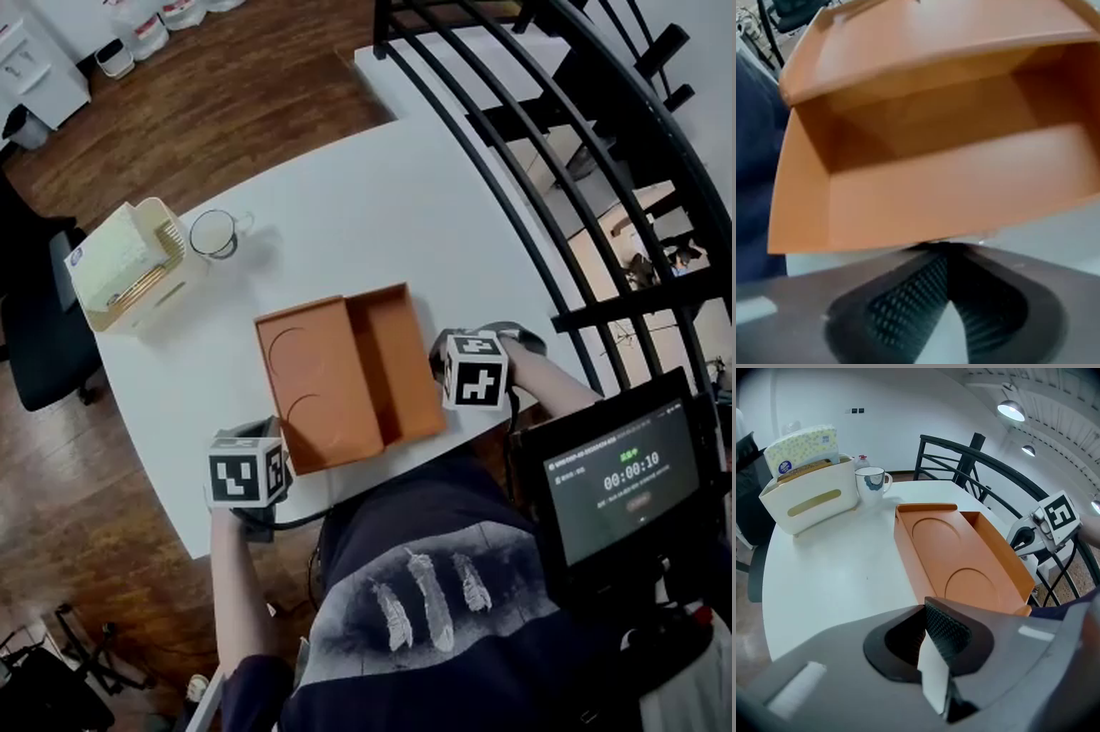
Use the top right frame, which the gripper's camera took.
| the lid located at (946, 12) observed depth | 0.122 metres. |
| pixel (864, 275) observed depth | 0.078 metres. |
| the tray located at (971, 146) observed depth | 0.147 metres. |
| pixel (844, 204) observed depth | 0.169 metres. |
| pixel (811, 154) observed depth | 0.155 metres. |
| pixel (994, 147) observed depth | 0.142 metres. |
